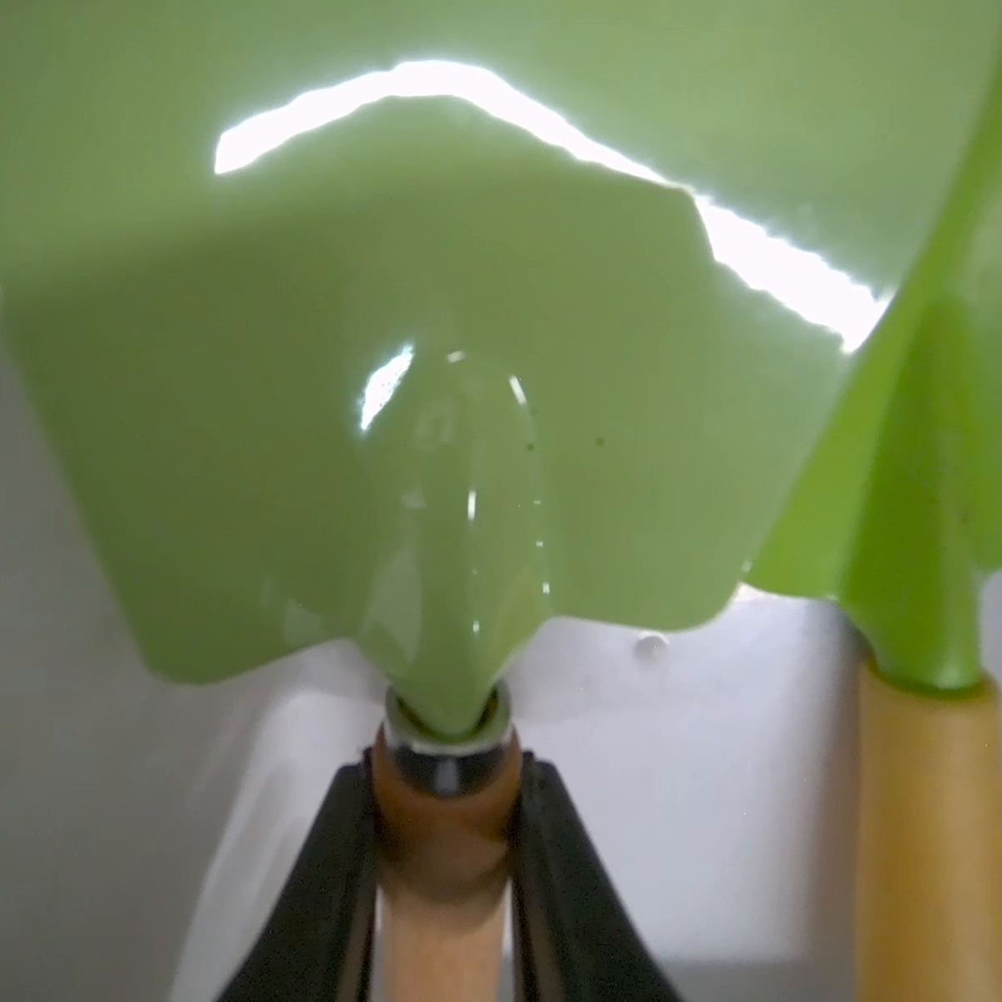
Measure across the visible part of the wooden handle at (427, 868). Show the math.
Real size: about 1.8 cm
Edges: (381, 868), (508, 868)
Apparent size = 508 - 381 = 127 px
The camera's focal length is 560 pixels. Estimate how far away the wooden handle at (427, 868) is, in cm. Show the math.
Distance from the camera = focal length * real size / apparent size = 560 * 1.8 / 127 = 7.9 cm
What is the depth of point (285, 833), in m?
0.125
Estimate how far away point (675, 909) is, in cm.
12.6
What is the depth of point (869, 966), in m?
0.095
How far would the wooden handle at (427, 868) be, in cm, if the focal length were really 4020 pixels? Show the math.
Distance from the camera = focal length * real size / apparent size = 4020 * 1.8 / 127 = 57.0 cm
